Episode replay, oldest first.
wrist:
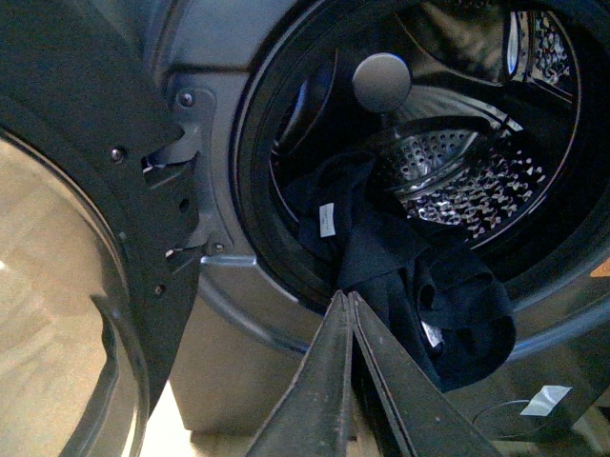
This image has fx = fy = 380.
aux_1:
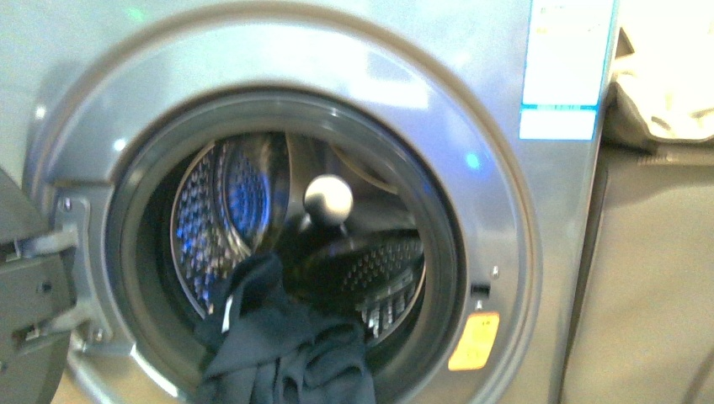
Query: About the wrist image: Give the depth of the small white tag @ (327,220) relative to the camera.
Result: 470mm
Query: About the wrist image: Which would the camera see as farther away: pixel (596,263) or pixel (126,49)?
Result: pixel (596,263)
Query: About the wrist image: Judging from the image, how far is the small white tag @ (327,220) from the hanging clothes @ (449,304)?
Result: 171mm
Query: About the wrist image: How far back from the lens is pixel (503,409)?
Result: 555mm
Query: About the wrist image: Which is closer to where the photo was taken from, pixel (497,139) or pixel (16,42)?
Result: pixel (16,42)
